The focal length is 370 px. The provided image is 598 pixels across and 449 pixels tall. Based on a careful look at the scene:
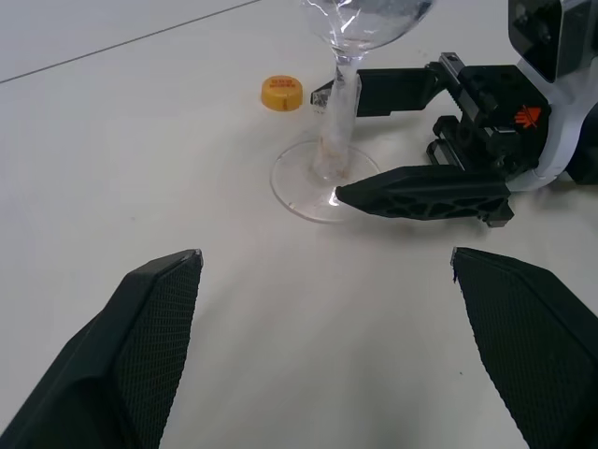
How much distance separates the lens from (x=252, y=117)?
9.99 inches

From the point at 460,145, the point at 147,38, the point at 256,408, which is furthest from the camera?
the point at 147,38

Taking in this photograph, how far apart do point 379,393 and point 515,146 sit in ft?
0.42

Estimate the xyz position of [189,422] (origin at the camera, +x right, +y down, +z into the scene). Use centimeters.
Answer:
(-3.9, 7.1, 13.3)

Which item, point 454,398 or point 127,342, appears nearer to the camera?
point 127,342

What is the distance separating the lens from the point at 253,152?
0.23m

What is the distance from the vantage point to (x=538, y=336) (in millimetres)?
67

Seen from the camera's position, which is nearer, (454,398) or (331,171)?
(454,398)

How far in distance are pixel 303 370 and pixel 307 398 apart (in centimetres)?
1.1

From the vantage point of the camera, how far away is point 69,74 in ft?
0.89

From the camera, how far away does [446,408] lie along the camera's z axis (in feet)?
0.46

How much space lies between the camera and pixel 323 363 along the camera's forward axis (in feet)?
0.50

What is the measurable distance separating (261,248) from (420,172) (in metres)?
0.09

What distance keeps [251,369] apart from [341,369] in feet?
0.12

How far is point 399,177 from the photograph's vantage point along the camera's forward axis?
166mm

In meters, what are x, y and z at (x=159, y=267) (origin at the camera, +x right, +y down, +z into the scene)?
(-0.032, 0.009, 0.084)

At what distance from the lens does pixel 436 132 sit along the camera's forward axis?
0.738 ft

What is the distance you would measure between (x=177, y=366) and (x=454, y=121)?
0.668ft

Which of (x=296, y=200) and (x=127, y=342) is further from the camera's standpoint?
(x=296, y=200)

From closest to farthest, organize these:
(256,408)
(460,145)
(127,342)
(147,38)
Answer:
(127,342)
(256,408)
(460,145)
(147,38)

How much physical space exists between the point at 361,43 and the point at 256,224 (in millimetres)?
101

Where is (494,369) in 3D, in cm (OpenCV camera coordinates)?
(4.4, 3.2, 8.1)

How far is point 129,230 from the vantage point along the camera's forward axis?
0.617ft
